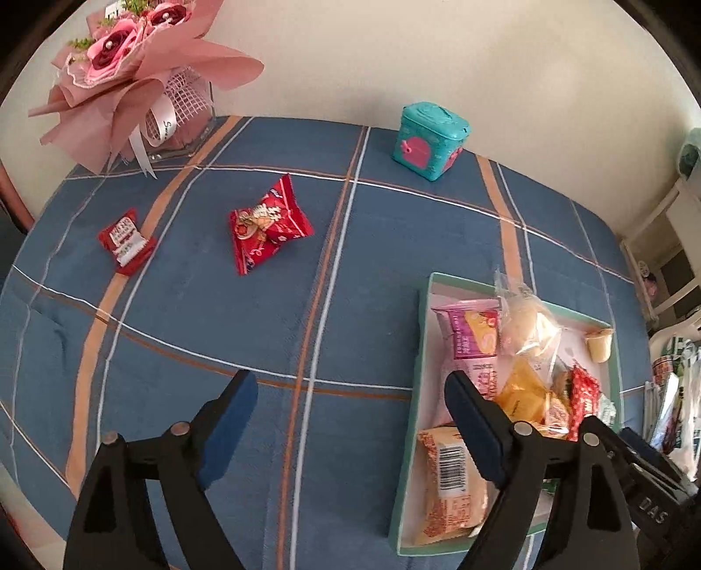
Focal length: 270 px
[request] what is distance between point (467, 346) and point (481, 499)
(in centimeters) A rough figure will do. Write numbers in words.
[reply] Twelve centimetres.
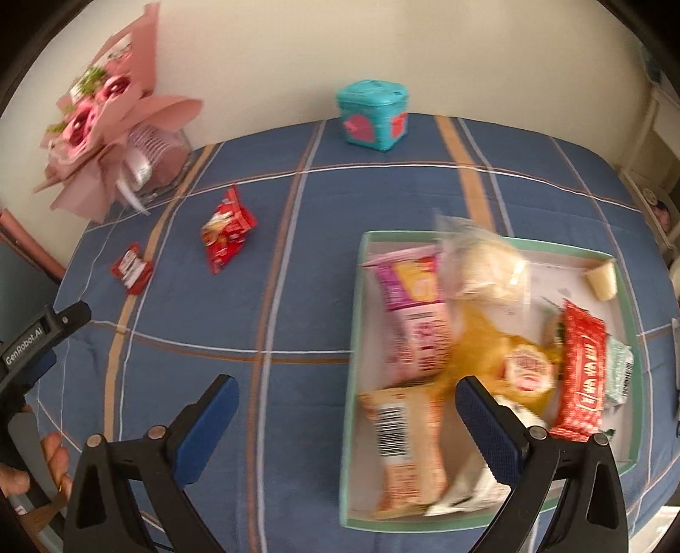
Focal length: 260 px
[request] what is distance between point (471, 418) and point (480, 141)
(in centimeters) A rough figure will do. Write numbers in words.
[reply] Forty centimetres.
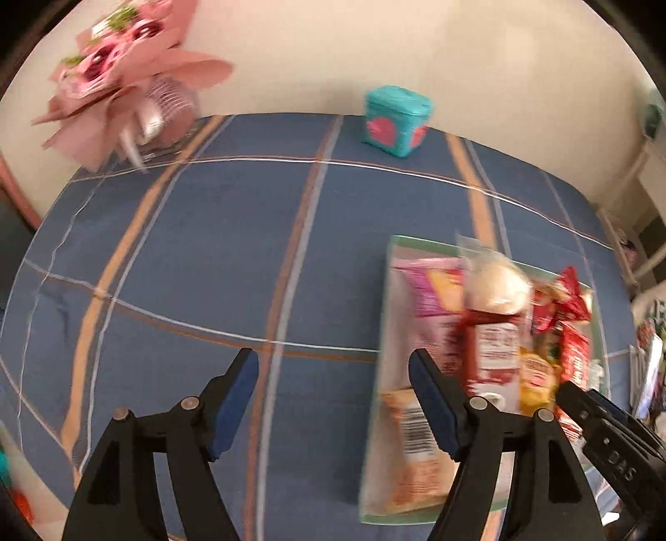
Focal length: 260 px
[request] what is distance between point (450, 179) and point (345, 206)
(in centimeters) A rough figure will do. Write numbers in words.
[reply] Sixteen centimetres.
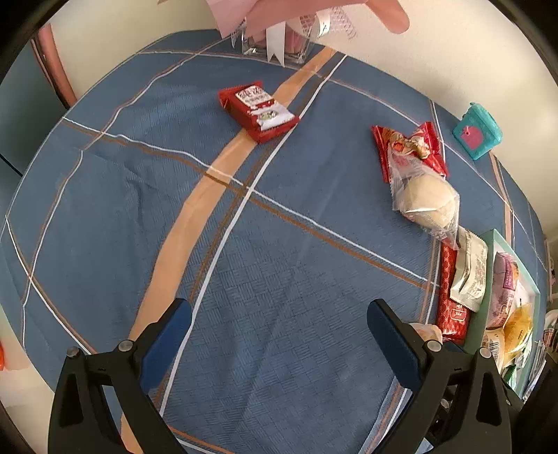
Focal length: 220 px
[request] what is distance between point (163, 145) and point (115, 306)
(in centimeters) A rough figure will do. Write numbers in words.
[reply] Sixteen centimetres.
